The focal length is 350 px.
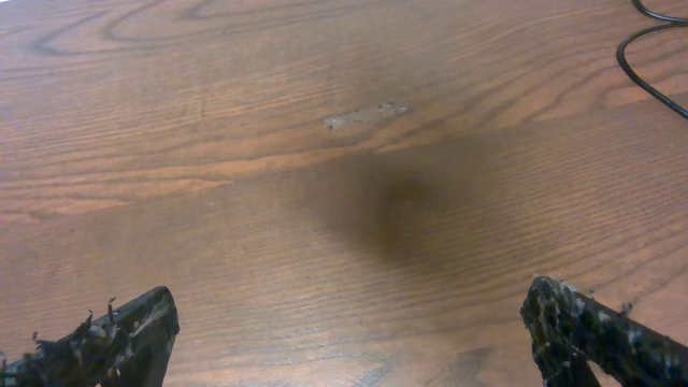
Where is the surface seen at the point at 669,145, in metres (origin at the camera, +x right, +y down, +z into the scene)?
(0.293, -0.041, 0.309)

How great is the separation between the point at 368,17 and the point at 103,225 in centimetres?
35.6

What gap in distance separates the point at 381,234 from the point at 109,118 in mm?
324

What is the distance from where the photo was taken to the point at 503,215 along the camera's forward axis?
29.9 cm

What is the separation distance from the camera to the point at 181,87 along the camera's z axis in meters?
0.390

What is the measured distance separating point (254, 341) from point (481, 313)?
18.1cm

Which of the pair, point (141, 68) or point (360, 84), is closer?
point (360, 84)

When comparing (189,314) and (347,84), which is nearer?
(189,314)

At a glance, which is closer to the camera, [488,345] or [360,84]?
[488,345]

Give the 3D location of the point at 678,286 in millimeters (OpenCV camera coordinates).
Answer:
(259, 72, 265)

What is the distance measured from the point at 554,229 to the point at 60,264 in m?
0.441

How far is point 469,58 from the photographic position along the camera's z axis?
1.203 ft

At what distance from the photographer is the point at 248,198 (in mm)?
328

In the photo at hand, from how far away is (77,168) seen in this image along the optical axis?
0.361 metres

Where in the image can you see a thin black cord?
(620, 54)

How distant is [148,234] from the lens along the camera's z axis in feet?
1.063

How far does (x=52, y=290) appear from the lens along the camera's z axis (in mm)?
312

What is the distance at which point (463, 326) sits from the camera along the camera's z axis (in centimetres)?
26.9
